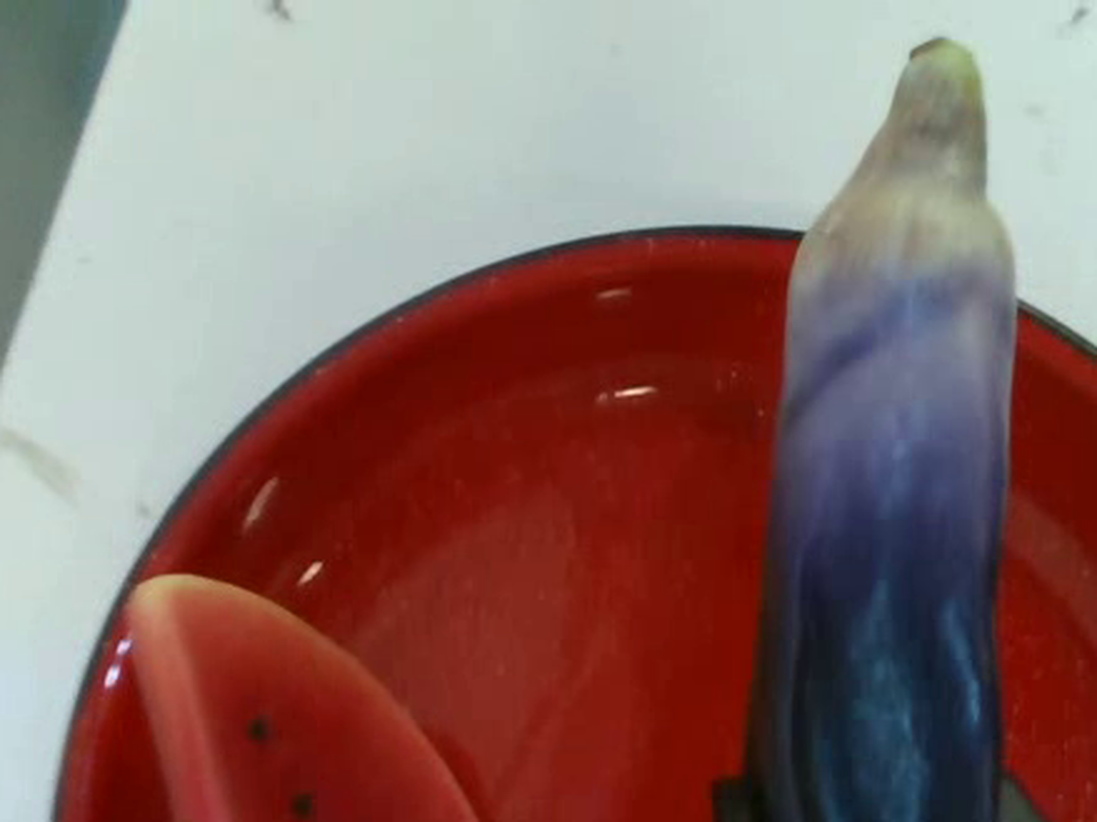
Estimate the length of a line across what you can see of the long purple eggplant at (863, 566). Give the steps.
Real size ≈ 2.4 cm
Endpoints: (767, 567), (999, 565)
Size in the image = √((999 - 767)² + (567 - 565)²) = 232 px
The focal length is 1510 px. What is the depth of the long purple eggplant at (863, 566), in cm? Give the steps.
Distance = focal length × real size / size in the image = 1510 × 2.4 / 232 = 15.6 cm
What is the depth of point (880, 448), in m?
0.155
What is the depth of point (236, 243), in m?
0.371
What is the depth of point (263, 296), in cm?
36.6
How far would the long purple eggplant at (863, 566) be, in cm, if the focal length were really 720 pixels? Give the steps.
Distance = focal length × real size / size in the image = 720 × 2.4 / 232 = 7.4 cm
